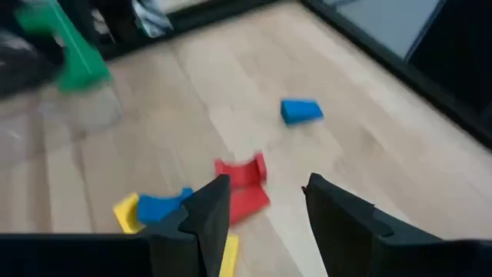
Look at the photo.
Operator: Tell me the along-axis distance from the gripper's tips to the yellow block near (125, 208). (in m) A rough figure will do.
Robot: 0.14m
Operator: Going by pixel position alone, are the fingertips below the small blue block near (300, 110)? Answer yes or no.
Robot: yes
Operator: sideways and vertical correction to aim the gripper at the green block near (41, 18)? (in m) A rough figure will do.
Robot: left by 0.18m / up by 0.08m
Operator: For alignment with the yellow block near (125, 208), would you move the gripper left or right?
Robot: left
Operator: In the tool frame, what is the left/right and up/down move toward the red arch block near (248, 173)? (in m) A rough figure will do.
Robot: left by 0.01m / down by 0.10m
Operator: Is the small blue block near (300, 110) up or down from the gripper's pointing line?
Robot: down
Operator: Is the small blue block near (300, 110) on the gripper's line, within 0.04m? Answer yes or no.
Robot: no
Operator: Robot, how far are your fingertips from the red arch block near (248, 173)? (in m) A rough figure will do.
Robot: 0.21m
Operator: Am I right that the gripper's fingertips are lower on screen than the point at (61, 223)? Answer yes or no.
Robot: no
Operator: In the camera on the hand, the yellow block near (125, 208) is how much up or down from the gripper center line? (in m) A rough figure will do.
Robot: down by 0.11m
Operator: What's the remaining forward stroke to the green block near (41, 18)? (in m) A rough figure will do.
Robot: 0.13m
